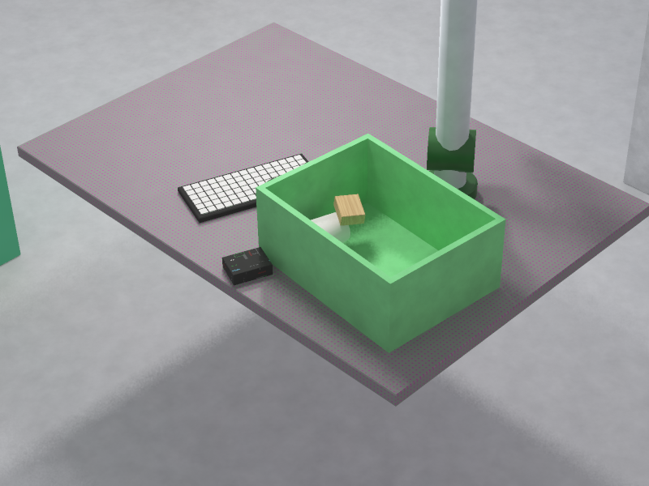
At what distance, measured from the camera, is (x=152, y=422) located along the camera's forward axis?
3.442 m

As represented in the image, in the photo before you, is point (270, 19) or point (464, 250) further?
point (270, 19)

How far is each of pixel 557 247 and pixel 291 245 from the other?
564 mm

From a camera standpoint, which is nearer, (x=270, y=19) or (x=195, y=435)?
(x=195, y=435)

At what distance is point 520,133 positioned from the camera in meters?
4.471

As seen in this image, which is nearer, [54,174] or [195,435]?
[54,174]

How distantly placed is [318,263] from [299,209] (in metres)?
0.207

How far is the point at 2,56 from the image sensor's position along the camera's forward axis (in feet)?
16.102

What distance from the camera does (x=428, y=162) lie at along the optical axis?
2.891m

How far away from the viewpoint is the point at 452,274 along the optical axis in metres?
2.598

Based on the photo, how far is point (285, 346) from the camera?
12.015 ft

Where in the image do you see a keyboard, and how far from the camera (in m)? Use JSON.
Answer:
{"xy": [234, 189], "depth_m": 2.981}

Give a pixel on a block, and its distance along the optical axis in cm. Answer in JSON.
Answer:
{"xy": [349, 210], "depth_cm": 277.1}

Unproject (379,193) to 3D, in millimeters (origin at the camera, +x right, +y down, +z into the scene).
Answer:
(117, -105, 2909)

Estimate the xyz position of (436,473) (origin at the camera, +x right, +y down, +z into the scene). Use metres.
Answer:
(0.270, 0.558, 3.294)

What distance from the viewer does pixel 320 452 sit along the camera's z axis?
3.353m

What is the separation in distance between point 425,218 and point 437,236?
4.6cm

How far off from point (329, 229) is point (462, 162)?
0.337 metres

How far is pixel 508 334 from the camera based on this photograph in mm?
3690
